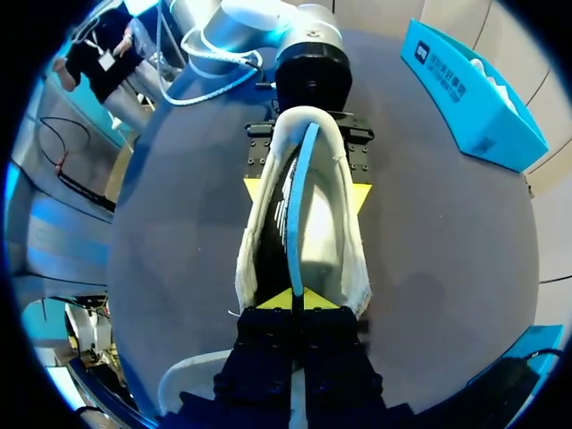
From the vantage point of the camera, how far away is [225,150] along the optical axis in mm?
240

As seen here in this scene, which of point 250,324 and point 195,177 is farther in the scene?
point 195,177

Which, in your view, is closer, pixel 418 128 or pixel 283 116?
pixel 283 116

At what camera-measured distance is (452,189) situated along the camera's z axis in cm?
20.8

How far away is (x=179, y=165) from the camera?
240 mm

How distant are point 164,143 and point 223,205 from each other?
0.20m

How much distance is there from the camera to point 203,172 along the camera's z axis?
0.761 feet

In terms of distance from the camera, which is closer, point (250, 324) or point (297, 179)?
point (250, 324)

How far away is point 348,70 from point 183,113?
1.073 ft

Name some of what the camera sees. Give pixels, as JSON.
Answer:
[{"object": "insole", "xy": [298, 214]}]

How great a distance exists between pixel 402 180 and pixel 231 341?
287 millimetres

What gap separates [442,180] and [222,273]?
31.9 cm

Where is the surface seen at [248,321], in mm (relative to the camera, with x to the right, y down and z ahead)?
(-24, 48, 77)

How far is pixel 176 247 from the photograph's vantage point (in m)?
0.21

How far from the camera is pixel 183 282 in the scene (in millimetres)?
193

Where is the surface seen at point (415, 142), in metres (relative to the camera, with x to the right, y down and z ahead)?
(0.178, -0.118, 0.231)

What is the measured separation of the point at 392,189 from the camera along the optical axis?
0.21 m

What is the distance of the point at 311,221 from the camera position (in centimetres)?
14.4
